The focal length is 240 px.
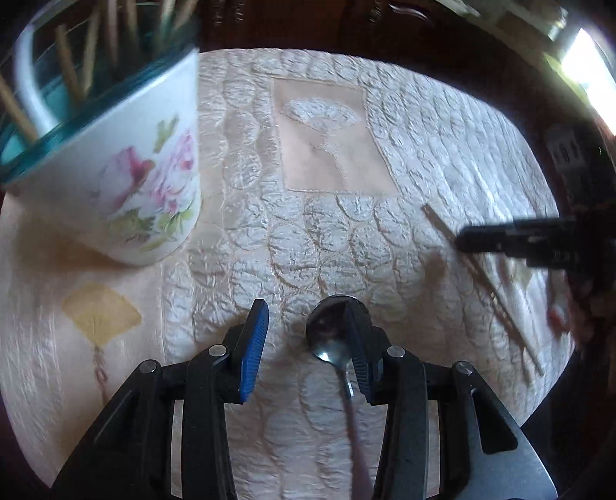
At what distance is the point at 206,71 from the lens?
0.17 metres

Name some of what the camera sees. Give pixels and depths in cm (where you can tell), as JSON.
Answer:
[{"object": "quilted desk", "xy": [443, 127], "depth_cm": 23.8}, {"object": "spoon", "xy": [331, 339]}, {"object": "floral mug", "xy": [146, 185], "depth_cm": 8.0}]

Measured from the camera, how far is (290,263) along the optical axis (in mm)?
149

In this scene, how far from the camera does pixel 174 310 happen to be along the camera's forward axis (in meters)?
0.12

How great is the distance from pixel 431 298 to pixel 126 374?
21.5cm

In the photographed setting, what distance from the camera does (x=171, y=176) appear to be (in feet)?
0.30

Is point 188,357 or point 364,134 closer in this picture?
point 188,357

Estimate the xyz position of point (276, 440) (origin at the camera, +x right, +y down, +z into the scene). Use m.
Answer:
(-0.016, 0.107, 0.102)

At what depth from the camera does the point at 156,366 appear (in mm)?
65

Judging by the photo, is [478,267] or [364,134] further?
[364,134]

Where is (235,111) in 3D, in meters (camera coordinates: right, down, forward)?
(-0.065, -0.131, 0.187)

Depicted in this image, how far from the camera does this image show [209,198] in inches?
6.24

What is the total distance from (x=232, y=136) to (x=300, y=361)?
18.3 centimetres

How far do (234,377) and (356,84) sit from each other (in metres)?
0.28

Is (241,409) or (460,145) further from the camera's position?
(460,145)

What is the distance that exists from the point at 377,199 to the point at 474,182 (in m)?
0.16

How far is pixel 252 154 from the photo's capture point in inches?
7.02

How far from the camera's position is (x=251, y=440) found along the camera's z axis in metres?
0.10
